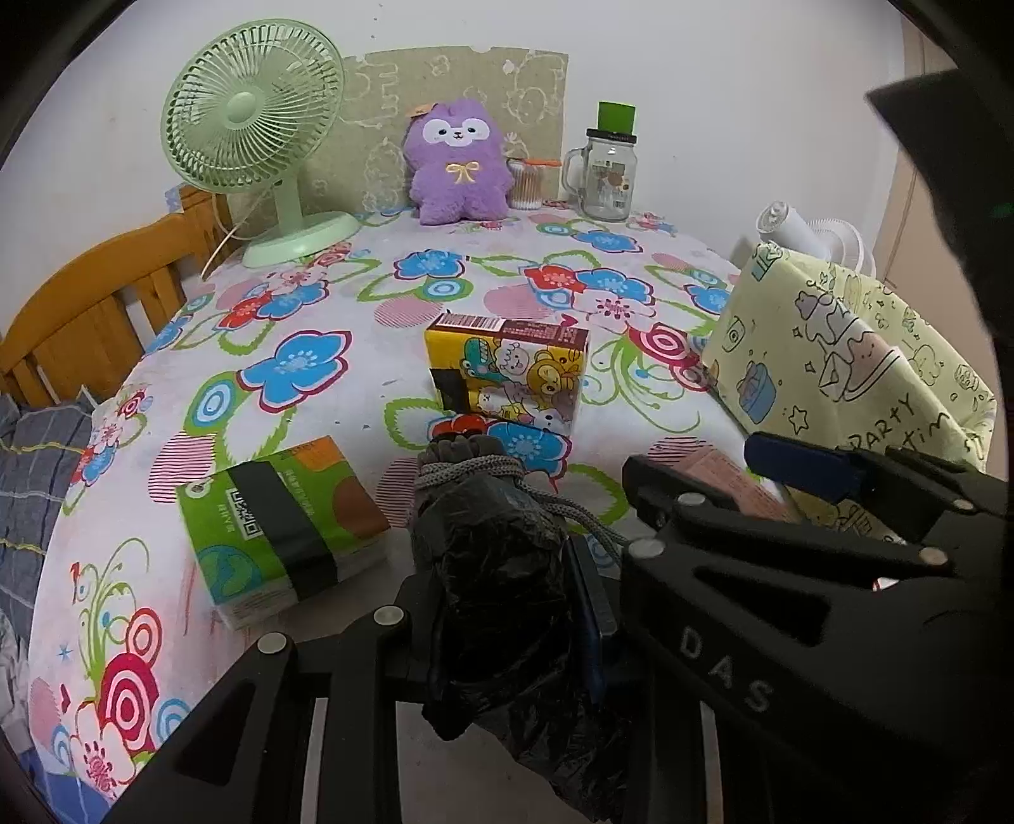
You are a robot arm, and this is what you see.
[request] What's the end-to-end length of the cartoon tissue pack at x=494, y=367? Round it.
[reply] Around 7 cm.
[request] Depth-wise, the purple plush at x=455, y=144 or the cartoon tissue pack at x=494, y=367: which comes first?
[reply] The cartoon tissue pack.
